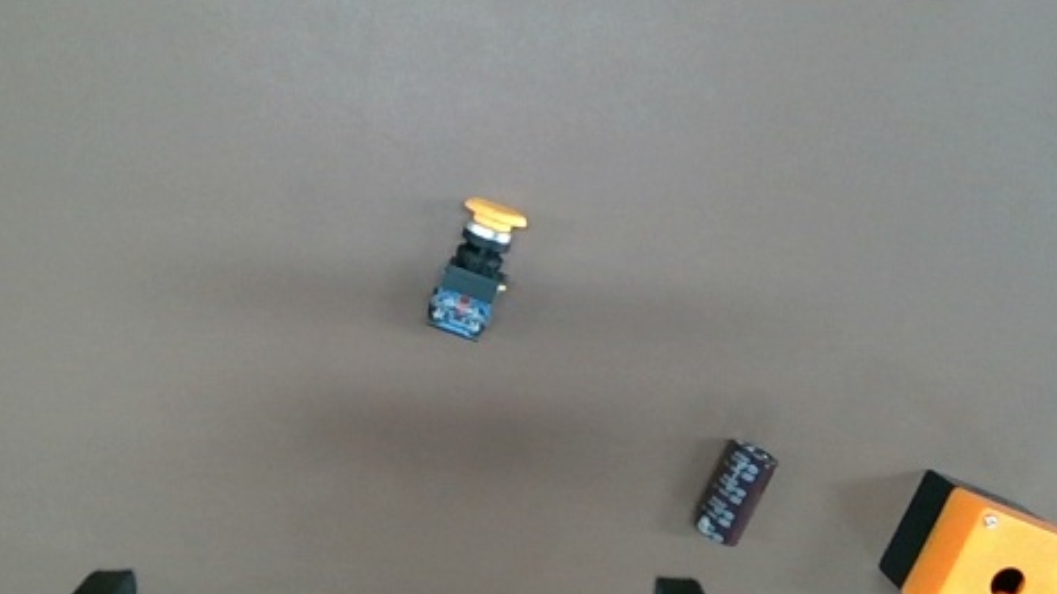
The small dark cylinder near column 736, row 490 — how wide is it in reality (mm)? 33 mm
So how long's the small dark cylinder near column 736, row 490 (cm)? 6.3 cm
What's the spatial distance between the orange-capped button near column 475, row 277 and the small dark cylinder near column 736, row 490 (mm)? 211 mm
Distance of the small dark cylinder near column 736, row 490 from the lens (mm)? 545 mm
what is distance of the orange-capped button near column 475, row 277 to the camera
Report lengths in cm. 52.0 cm
